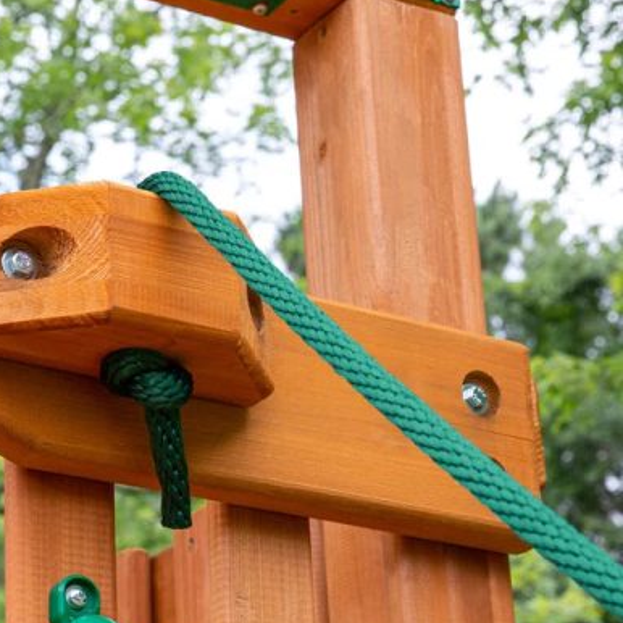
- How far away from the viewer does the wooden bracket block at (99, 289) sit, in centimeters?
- 187.7 cm
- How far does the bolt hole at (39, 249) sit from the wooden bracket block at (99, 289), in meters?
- 0.062 m
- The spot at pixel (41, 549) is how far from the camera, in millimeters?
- 1913 mm
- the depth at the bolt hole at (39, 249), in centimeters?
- 190.6 cm
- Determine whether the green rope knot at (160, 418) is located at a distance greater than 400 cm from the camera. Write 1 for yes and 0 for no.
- 0
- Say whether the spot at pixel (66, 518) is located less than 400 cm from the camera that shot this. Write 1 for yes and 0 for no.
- 1
